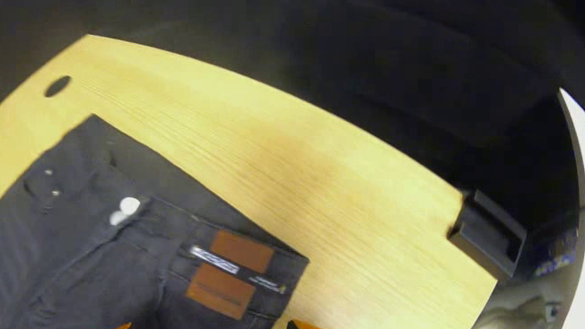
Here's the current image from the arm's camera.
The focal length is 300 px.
The scene depth at pixel [363, 162] is 27 centimeters.
The z-distance from the camera to pixel [256, 238] is 22 centimeters.
Along the camera's viewing axis, pixel [380, 207] is 25 centimeters out.
Ranking pixel [96, 61] and pixel [241, 231] by depth, the farther comes out as pixel [96, 61].
Relative to the camera, pixel [294, 282] sits at a depth of 20 centimeters.
The distance between the lens and pixel [404, 300] is 20 centimeters.
From pixel [404, 300] to pixel [363, 162] it is 14 centimeters.
